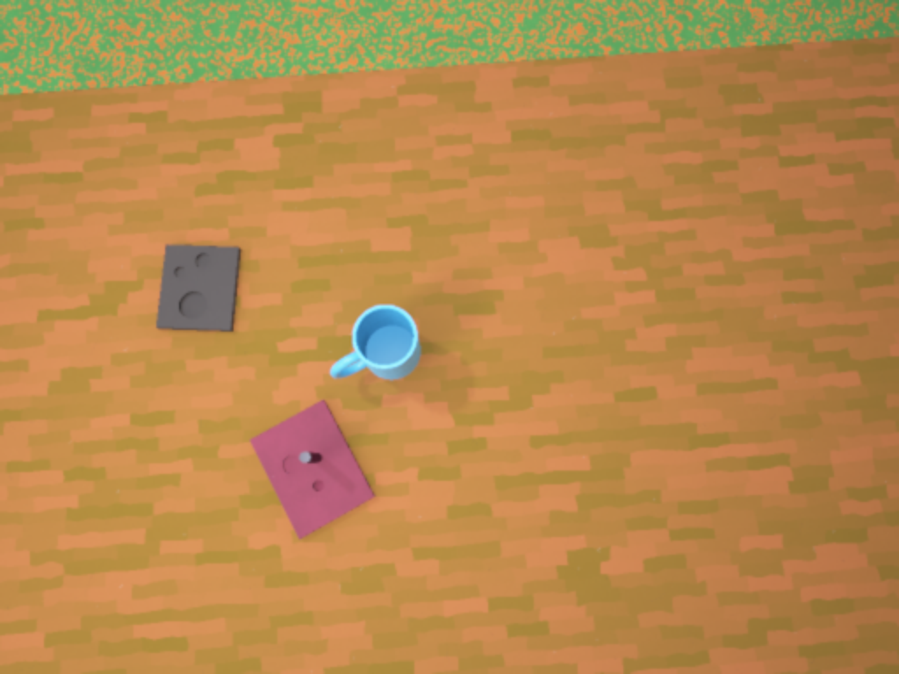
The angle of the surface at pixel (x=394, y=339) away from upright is 90°.
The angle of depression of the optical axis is 79°.
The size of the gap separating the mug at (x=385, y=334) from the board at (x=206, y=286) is 13.9cm.
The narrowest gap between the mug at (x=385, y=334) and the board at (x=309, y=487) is 3.8cm.
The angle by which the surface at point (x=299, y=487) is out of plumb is 90°.
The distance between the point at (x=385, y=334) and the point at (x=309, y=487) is 18.9cm.
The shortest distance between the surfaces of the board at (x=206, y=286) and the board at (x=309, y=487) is 12.2cm.
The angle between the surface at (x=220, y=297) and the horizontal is 0°.
